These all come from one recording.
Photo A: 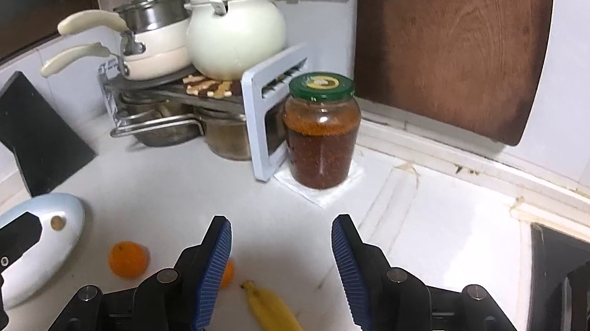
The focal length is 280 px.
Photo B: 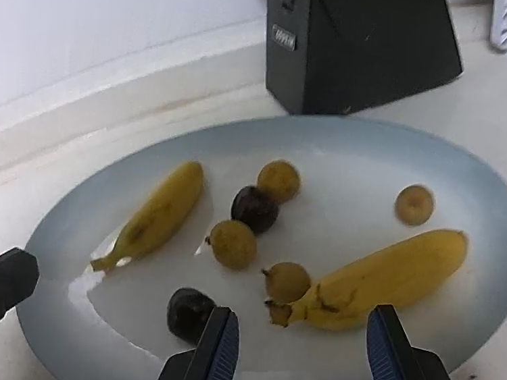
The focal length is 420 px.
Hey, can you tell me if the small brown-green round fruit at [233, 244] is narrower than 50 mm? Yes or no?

yes

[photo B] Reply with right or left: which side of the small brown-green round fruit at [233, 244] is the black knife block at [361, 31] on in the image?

right

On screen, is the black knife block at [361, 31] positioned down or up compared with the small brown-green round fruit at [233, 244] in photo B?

up

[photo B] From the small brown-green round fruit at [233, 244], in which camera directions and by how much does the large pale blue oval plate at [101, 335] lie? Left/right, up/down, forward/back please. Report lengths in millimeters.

left 75, down 51 and back 16

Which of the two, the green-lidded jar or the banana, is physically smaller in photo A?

banana

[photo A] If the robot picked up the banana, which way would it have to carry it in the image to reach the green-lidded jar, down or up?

up

